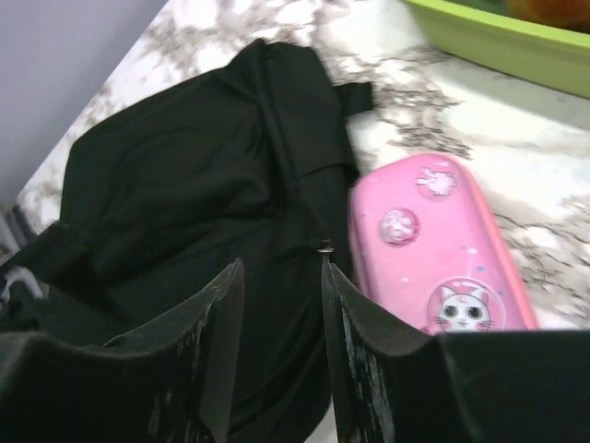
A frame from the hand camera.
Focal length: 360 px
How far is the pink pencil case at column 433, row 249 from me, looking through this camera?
~25 cm.

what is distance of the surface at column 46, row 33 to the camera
~53 cm.

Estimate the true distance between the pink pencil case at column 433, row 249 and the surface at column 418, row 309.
~4 cm.

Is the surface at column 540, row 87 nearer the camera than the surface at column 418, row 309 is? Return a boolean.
False

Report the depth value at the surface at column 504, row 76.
~31 cm.

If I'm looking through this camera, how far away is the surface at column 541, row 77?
~28 cm.

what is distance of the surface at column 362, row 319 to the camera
~8 cm.

